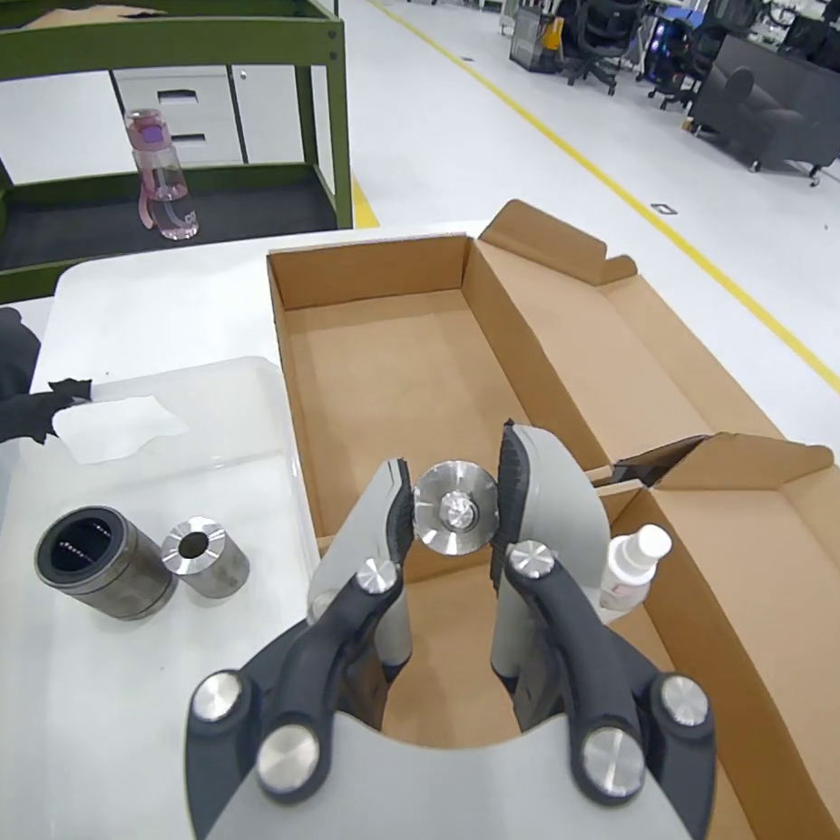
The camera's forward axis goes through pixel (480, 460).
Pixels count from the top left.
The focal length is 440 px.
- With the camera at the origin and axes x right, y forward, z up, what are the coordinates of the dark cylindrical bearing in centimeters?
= -21.4, 23.8, -5.9
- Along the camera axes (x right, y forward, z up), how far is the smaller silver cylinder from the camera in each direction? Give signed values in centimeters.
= -16.9, 26.6, -6.0
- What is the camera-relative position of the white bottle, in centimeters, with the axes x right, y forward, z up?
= 7.7, 20.9, -5.2
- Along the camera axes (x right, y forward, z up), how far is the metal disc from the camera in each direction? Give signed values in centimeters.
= -0.5, 12.2, -1.6
